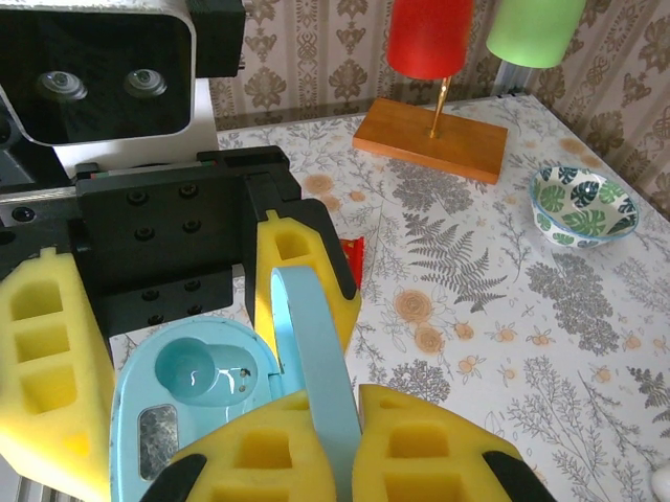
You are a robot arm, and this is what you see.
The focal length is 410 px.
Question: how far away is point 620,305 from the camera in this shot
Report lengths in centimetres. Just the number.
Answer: 44.7

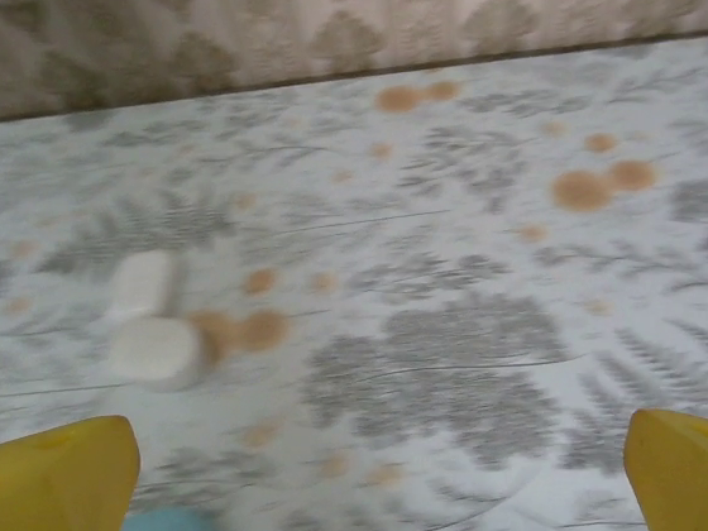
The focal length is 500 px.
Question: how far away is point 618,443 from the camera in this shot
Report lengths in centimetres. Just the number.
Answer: 24.9

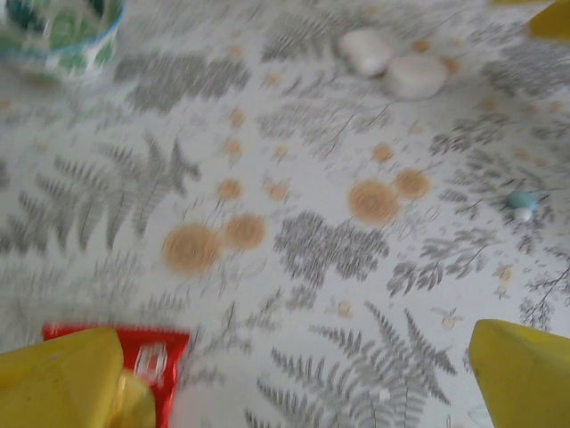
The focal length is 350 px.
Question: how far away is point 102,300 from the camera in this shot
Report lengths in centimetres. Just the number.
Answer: 22.9

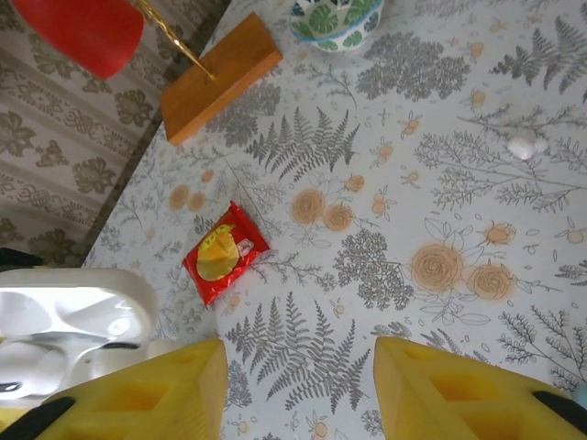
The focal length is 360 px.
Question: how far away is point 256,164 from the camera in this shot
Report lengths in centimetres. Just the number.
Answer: 45.1

